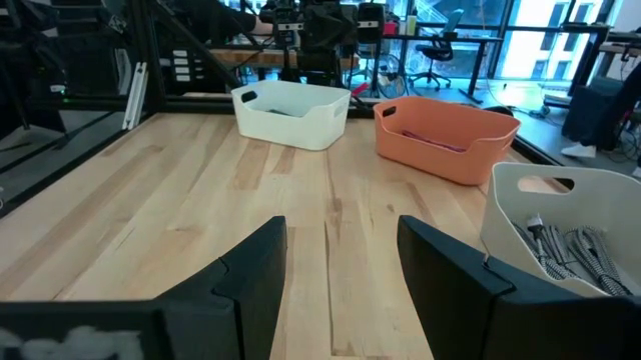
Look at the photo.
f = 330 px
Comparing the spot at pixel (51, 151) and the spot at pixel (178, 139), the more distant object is the spot at pixel (51, 151).
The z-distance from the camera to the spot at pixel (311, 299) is 275 millimeters.
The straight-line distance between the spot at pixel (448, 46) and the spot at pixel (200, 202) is 4598 millimeters.
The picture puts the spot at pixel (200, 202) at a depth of 402 millimeters.
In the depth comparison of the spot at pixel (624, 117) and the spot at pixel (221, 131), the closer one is the spot at pixel (221, 131).
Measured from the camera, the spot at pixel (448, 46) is 4229 millimeters away.
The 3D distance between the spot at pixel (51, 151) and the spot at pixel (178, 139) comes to 2412 millimeters.
